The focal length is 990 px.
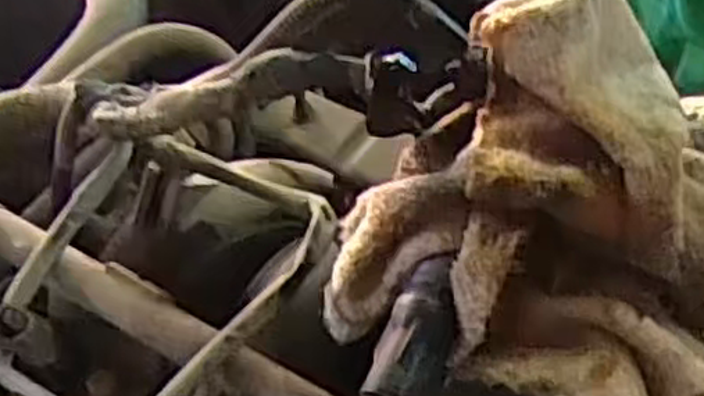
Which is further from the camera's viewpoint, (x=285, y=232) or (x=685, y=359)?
(x=285, y=232)

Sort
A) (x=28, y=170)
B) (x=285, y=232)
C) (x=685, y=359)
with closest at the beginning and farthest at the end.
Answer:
(x=685, y=359)
(x=285, y=232)
(x=28, y=170)

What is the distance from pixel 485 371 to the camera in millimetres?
356

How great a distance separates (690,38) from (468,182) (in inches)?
11.21

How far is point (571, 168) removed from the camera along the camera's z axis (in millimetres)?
342

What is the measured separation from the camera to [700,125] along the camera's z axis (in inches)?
15.74

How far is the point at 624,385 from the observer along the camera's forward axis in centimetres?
34.0

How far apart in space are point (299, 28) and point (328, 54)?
0.047 feet

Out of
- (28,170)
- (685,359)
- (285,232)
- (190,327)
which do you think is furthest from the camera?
(28,170)

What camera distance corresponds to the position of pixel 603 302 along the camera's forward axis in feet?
1.18

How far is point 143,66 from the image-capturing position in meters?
0.56

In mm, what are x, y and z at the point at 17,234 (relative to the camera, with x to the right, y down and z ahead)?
(-145, 17, 451)

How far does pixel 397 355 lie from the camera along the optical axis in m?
0.34

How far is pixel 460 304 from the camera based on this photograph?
1.152ft

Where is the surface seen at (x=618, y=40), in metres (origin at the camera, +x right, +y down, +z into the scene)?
(0.102, -0.060, 0.378)

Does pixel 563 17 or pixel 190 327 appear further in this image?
pixel 190 327

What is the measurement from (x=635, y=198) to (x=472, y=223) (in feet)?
0.19

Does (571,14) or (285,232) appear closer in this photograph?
(571,14)

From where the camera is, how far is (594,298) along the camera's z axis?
360mm

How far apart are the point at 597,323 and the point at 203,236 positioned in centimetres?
19.8

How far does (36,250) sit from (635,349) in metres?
0.25

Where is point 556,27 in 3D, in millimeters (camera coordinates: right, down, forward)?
(74, -61, 357)

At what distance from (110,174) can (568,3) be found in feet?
0.70
